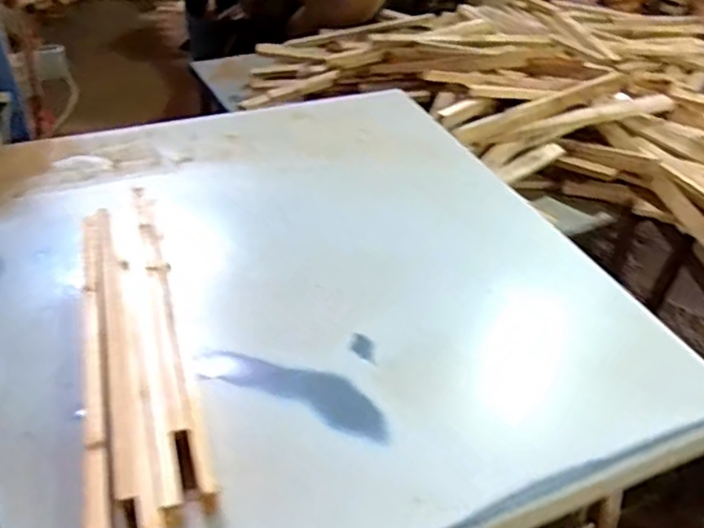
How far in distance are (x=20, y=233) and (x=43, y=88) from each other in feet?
1.97

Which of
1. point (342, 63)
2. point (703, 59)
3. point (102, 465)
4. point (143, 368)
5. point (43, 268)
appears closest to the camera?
point (102, 465)

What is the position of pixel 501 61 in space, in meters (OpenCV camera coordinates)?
(0.381, -0.518, 1.610)

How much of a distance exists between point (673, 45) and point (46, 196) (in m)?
2.04

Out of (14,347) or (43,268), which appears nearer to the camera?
(14,347)

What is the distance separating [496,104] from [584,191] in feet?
0.97

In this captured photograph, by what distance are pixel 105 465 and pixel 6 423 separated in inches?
5.98

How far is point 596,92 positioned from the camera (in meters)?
1.55

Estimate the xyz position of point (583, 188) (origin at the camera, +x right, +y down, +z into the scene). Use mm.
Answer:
(549, -179, 1496)

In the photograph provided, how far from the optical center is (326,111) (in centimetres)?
124.8

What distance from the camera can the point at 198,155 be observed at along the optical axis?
43.13 inches

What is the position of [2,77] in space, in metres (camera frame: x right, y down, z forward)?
(-0.680, -0.362, 1.180)

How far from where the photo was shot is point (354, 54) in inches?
66.68

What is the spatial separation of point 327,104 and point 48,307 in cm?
68.9

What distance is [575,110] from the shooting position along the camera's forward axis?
152.7cm

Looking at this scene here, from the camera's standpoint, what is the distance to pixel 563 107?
151.9cm

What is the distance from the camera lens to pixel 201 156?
1.10m

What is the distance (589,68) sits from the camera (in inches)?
62.53

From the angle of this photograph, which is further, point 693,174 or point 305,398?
point 693,174

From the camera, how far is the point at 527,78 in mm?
1610

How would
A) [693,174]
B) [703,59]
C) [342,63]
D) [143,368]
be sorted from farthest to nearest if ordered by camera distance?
[703,59] > [342,63] > [693,174] > [143,368]

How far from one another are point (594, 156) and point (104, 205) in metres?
1.11

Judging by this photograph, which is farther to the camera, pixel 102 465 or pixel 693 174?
pixel 693 174
